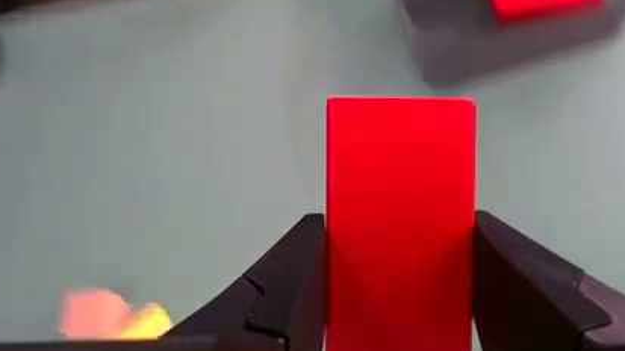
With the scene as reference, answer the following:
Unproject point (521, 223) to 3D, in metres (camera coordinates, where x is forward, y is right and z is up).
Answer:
(0.338, 0.149, -0.034)

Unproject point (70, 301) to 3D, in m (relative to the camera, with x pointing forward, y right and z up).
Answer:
(0.369, -0.171, -0.089)

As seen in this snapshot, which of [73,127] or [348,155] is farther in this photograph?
[73,127]

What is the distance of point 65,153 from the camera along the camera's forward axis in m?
0.479

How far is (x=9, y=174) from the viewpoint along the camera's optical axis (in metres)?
0.484

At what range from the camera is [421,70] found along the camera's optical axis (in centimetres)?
40.3

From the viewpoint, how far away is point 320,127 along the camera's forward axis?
420 millimetres

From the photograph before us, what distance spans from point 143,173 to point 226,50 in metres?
0.143

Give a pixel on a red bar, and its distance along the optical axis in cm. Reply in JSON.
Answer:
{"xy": [400, 244], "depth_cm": 9.4}

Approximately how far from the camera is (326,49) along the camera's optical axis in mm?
459

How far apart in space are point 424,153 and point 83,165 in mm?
437

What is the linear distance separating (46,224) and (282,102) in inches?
8.97

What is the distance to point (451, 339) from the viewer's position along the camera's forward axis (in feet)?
0.308

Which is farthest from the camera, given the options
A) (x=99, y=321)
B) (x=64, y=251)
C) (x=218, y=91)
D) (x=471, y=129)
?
(x=218, y=91)

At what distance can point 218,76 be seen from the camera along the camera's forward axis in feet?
1.561

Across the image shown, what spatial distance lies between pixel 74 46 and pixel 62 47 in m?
0.015

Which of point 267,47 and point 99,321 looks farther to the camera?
point 267,47

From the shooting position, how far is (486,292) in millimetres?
90
